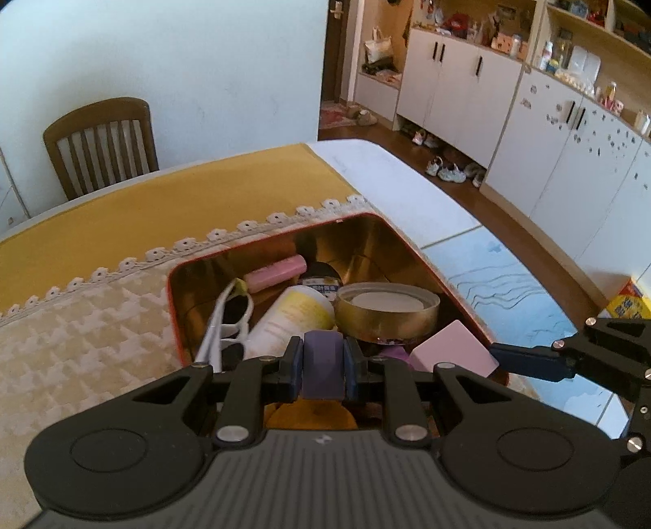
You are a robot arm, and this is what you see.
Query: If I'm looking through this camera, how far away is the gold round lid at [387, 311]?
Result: 0.18 m.
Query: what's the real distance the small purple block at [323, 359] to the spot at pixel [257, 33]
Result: 1.14 m.
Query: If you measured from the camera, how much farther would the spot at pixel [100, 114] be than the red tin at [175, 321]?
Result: 0.49 m.
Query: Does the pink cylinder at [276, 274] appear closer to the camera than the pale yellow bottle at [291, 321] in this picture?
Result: Nope.
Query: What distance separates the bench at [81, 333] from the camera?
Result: 0.22 m.
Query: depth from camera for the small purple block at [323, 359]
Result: 0.13 m.
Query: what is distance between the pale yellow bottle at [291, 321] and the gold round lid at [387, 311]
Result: 0.06 m.
